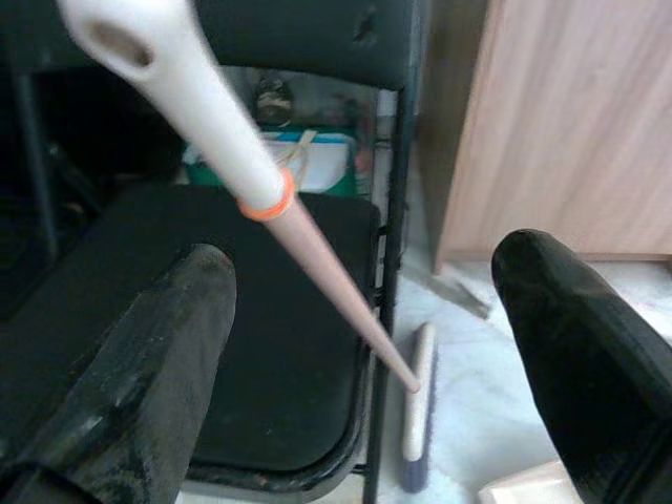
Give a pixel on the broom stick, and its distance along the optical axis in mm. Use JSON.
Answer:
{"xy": [305, 253], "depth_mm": 215}

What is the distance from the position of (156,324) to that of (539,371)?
6.9 centimetres

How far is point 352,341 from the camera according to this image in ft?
1.36

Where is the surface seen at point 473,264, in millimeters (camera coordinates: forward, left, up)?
(1006, -302, -30)

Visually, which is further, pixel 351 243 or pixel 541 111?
pixel 541 111

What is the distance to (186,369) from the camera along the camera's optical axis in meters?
0.07

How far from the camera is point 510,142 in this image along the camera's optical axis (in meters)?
0.73

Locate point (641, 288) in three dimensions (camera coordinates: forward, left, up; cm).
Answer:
(95.4, -66.0, -8.3)

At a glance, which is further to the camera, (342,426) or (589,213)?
(589,213)

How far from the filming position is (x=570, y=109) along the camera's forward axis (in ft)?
2.23

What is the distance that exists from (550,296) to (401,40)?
37.5 centimetres

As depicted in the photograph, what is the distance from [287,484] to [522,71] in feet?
2.04

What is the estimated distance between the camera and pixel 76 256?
502mm

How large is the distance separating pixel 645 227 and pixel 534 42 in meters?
0.48

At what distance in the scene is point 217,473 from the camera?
334mm

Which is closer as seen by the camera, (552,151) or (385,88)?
(385,88)

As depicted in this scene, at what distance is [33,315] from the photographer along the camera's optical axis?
0.45 metres

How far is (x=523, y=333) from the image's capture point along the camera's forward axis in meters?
0.09
